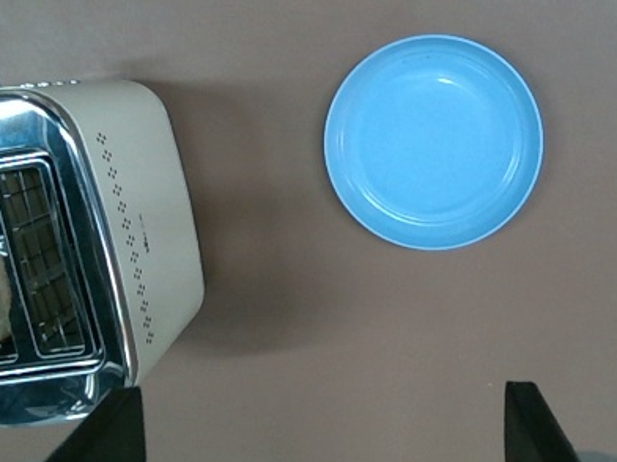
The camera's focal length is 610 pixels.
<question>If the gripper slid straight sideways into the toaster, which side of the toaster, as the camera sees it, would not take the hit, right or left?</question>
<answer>left</answer>
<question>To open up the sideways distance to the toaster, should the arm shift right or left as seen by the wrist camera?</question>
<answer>right</answer>
